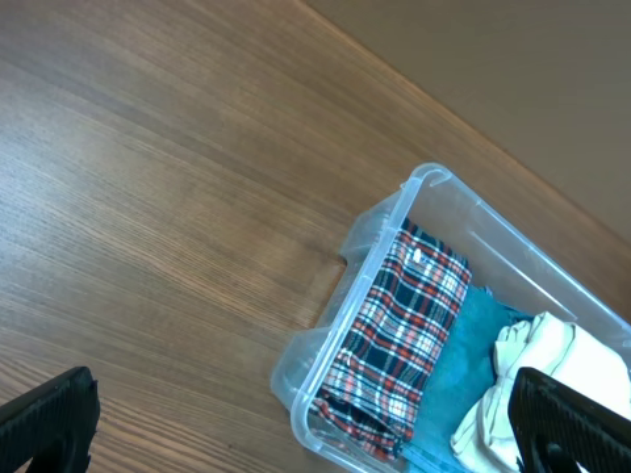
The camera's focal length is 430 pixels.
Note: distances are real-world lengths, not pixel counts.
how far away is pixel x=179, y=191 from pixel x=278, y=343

Approximately 7.6 in

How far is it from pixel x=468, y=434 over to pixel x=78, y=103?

Approximately 20.8 in

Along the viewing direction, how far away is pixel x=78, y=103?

Approximately 16.5 in

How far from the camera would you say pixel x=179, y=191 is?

Approximately 17.5 in

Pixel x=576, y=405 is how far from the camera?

Approximately 2.9 in

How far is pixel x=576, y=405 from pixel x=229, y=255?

Approximately 15.8 in

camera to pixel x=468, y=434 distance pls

Approximately 17.9 in

